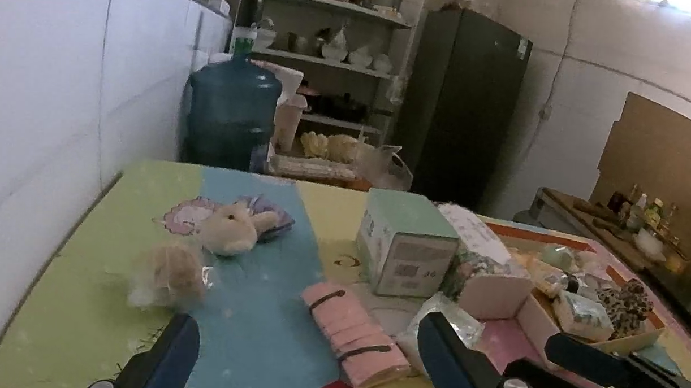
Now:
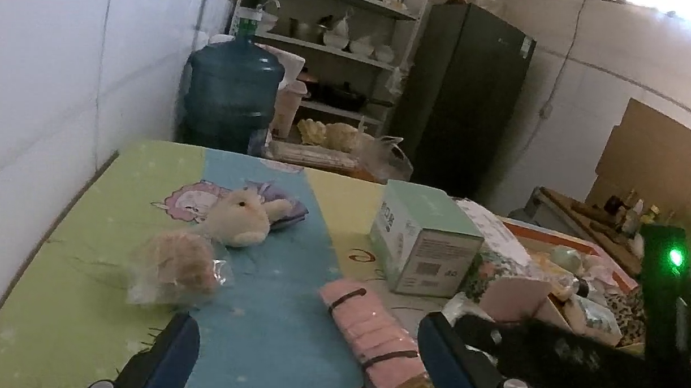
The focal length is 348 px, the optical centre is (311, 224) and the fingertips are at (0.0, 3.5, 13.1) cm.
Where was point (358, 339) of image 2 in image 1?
[334, 336]
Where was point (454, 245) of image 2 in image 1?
[431, 247]
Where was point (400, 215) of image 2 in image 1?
[379, 221]
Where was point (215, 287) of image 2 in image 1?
[204, 290]
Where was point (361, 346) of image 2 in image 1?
[337, 342]
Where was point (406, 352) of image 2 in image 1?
[378, 346]
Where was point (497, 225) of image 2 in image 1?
[479, 226]
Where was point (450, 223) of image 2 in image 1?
[426, 227]
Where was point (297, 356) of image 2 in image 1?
[279, 352]
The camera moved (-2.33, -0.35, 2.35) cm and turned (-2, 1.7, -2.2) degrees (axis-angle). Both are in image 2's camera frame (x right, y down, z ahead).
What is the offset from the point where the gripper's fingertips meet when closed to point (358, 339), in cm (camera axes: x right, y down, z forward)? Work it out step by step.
In image 1: (334, 336)
Lens distortion: small
Without the rotation = (334, 336) rotated by (2, -1.7, 2.2) degrees = (319, 323)
Parallax in x = 319 - 358 = -39 px
Pixels from centre = 319 - 311 = 8 px
Depth = (focal length * move right - pixels from centre * move ahead) / parallax = (348 * (-2.33) - 8 * 2.35) / (-39) = (-810.84 - 18.8) / (-39) = -829.64 / (-39) = 21.3 cm
Right of the camera ~ 3.0 cm
Down from the camera ~ 7.3 cm
Offset = (right, down, depth) - fingertips = (3.0, 7.3, 21.3) - (0.0, 3.5, 13.1) = (3.0, 3.8, 8.2) cm
Would closing now pinch that exact spot? no
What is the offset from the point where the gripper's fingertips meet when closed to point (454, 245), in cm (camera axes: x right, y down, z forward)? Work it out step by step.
In image 1: (431, 247)
Lens distortion: too large to triangulate
Depth ~ 25.9 cm
Right of the camera ~ 11.3 cm
Down from the camera ~ 1.6 cm
Offset = (right, down, depth) - fingertips = (11.3, 1.6, 25.9) - (0.0, 3.5, 13.1) = (11.3, -1.9, 12.8) cm
Would closing now pinch that exact spot? no
